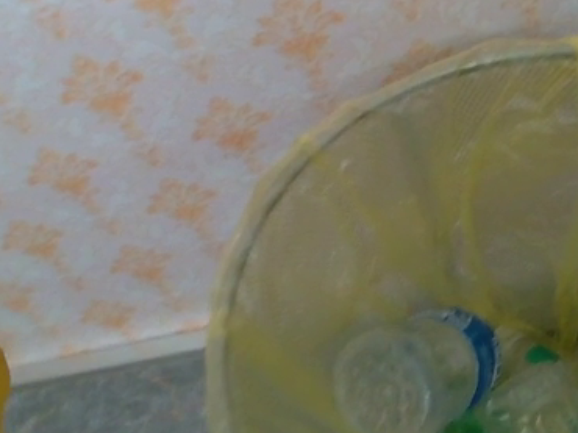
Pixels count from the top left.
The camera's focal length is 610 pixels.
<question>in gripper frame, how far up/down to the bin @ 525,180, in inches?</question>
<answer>Move 3.8 in down.</answer>
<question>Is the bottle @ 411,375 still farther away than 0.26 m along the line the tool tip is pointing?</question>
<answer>nope</answer>
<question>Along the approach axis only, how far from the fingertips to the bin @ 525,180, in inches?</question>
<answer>About 9.2 in, forward only.</answer>
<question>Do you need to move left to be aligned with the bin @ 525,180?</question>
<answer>nope</answer>
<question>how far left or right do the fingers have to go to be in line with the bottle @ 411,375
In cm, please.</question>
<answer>For the bottle @ 411,375: 5.0 cm right.</answer>
